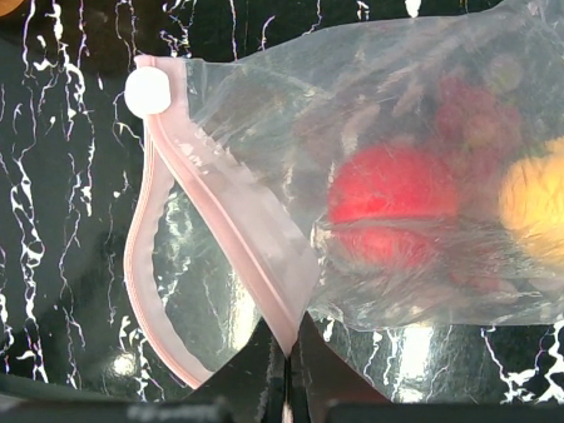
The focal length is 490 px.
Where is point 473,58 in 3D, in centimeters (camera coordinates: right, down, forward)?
(13.2, -10.6, 34.4)

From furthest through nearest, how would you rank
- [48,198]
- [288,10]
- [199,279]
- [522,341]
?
[48,198]
[199,279]
[288,10]
[522,341]

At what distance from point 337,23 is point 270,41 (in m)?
0.054

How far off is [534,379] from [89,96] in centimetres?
43.2

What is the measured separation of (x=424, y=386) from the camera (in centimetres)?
37.9

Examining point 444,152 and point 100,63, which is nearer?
point 444,152

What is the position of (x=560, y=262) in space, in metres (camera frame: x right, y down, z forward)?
(0.190, 0.034, 0.326)

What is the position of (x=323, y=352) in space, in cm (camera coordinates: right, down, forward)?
(0.9, 3.0, 10.2)

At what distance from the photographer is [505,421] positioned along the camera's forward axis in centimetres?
3.1

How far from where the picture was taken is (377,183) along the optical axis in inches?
14.01

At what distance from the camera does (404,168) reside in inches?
13.91

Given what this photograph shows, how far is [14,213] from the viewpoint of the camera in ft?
1.555

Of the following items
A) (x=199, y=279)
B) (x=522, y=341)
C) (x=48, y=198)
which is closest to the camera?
(x=522, y=341)

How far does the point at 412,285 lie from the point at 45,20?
385mm

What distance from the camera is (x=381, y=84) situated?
362 mm

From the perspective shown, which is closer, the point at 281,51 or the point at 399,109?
the point at 399,109

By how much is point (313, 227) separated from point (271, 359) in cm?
26.9

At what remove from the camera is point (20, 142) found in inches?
18.26

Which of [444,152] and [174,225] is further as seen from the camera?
[174,225]

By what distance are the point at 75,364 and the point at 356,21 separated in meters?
0.400

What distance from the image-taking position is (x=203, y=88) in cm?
40.3

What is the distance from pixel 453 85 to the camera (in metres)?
0.348

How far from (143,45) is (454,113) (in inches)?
10.07
